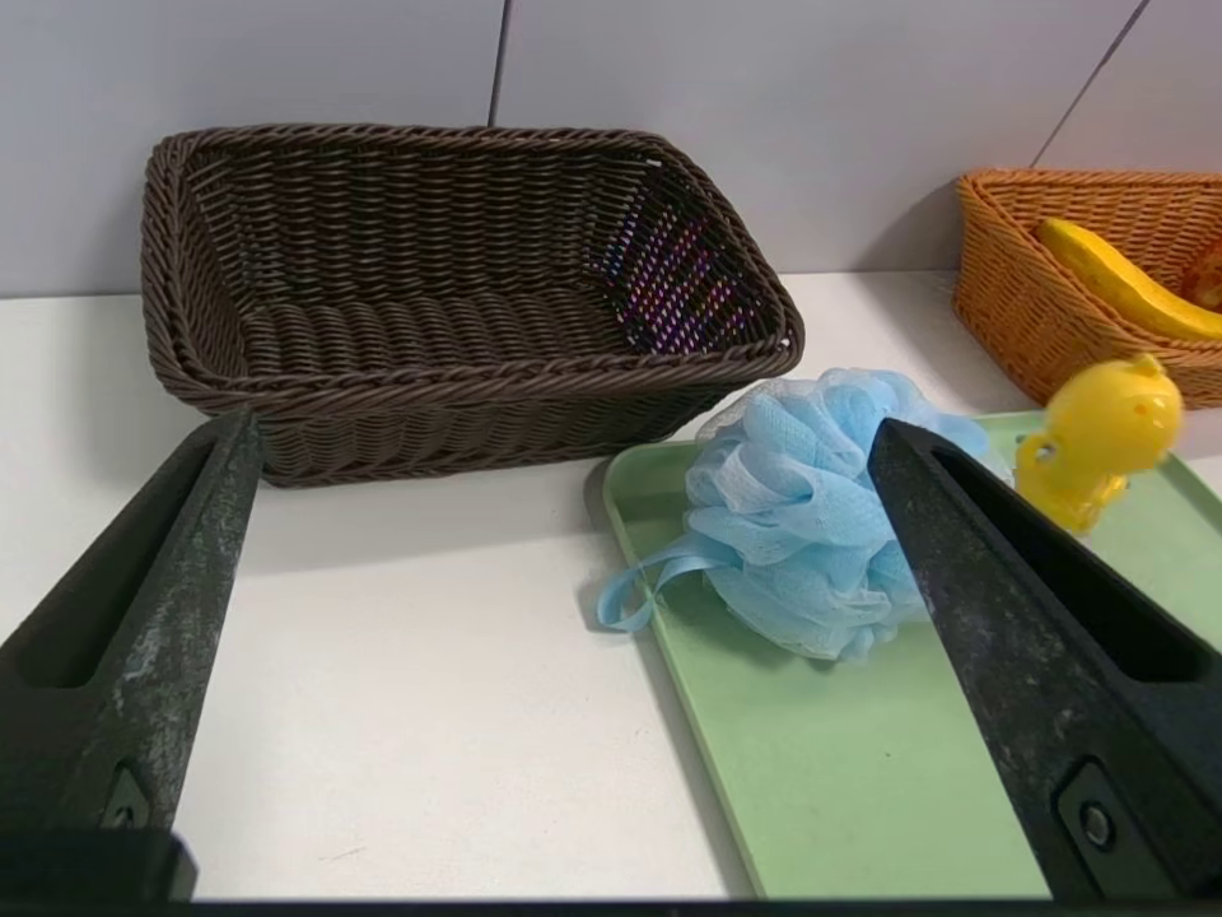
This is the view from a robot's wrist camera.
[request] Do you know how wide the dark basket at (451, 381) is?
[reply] 19.0 centimetres
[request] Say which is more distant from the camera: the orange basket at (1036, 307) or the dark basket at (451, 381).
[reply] the orange basket
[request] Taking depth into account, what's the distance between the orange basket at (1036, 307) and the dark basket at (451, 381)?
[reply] 40.4 centimetres
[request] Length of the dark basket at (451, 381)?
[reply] 29.5 centimetres
